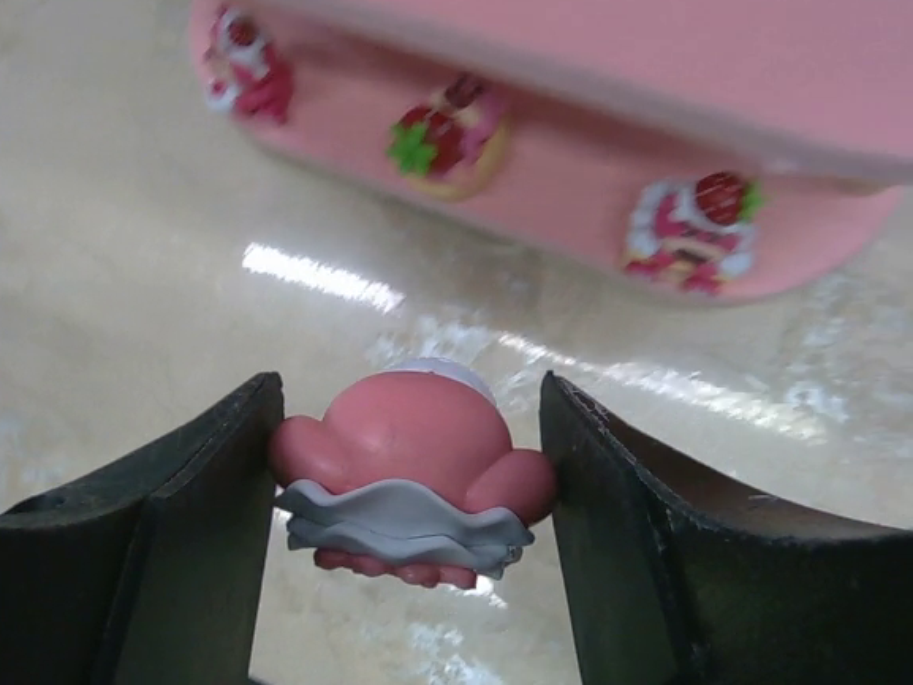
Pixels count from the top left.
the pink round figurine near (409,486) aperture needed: 4.5 centimeters
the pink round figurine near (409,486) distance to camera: 10.6 centimeters
